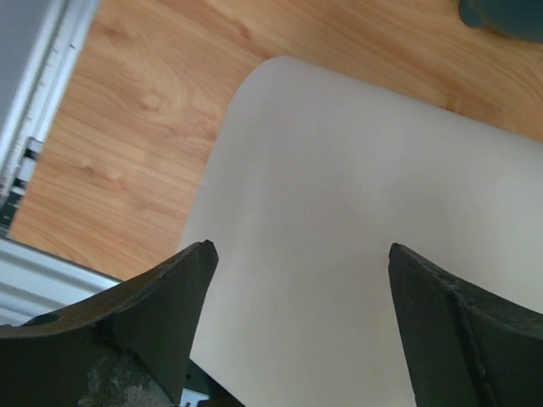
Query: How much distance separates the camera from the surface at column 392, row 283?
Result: ~14 cm
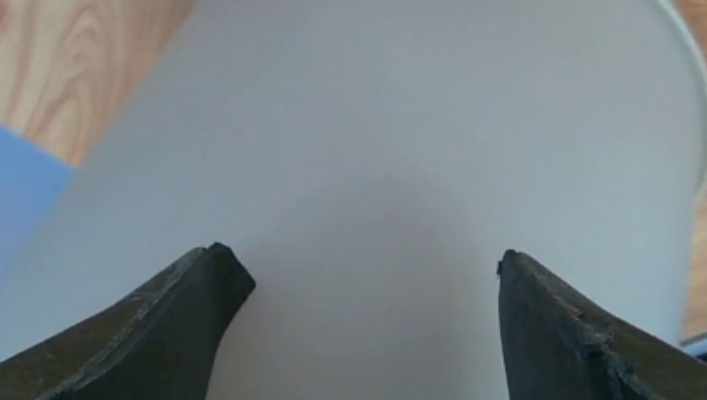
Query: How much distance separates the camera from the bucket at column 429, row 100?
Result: ~19 cm
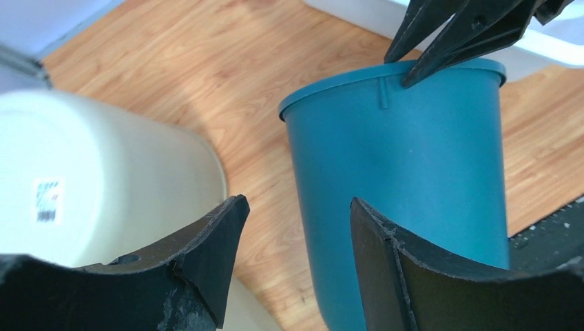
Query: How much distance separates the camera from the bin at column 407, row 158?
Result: ~25 cm
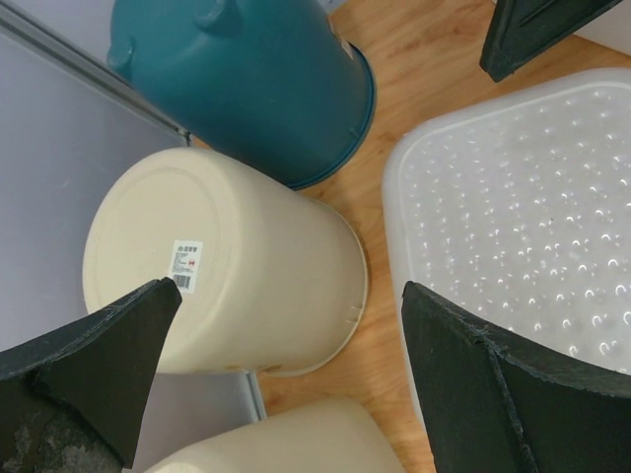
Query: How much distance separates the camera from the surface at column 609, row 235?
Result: ~31 cm
